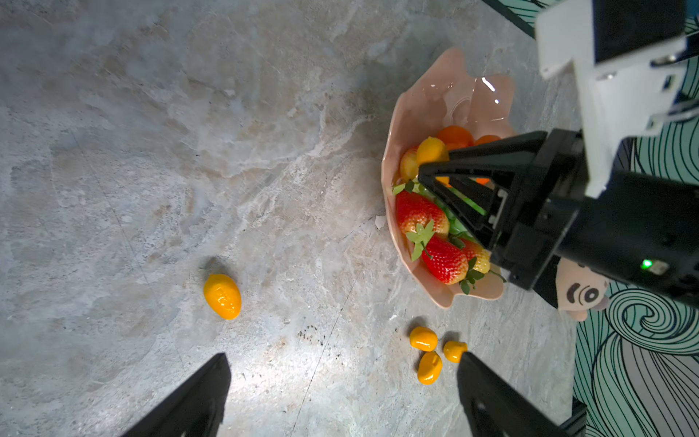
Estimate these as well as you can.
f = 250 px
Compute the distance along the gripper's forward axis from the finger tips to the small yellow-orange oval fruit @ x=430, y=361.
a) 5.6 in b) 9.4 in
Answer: a) 5.6 in
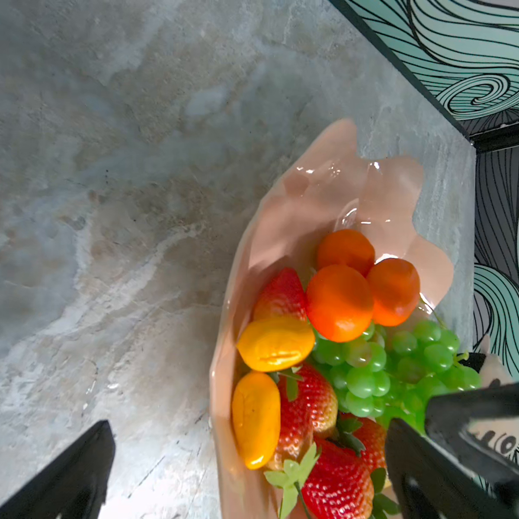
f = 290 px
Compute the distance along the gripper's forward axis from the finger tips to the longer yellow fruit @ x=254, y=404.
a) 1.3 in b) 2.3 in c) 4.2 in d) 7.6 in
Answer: a) 1.3 in
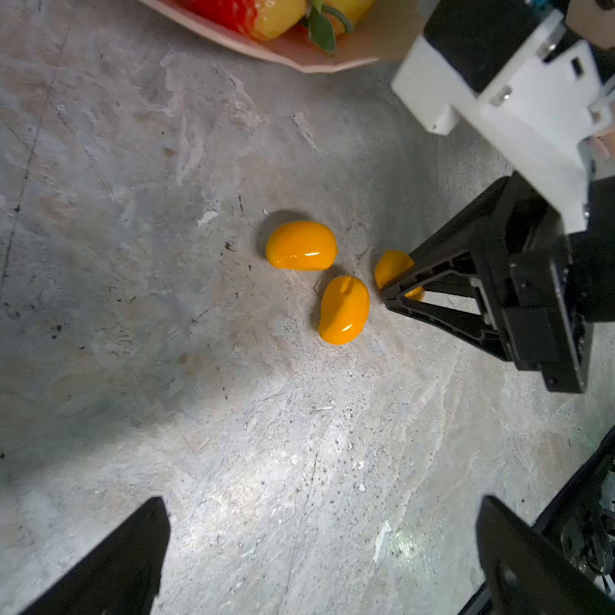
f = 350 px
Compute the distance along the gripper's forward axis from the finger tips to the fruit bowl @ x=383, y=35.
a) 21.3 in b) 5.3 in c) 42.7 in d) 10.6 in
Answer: b) 5.3 in
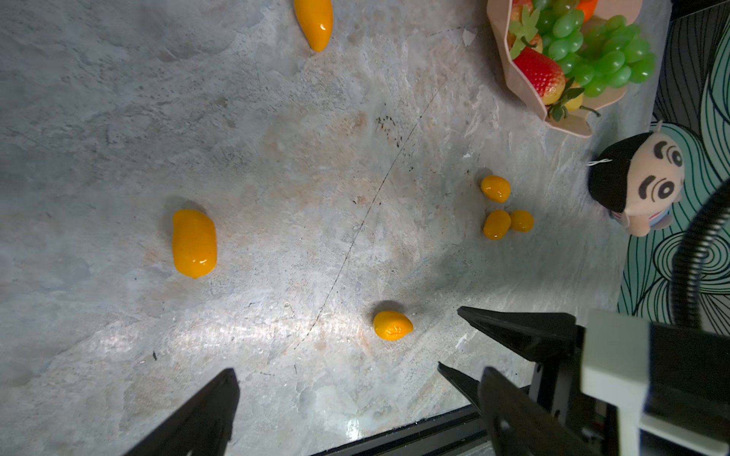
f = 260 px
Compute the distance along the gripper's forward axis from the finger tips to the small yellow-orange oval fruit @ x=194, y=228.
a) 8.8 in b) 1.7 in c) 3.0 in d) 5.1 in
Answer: c) 3.0 in
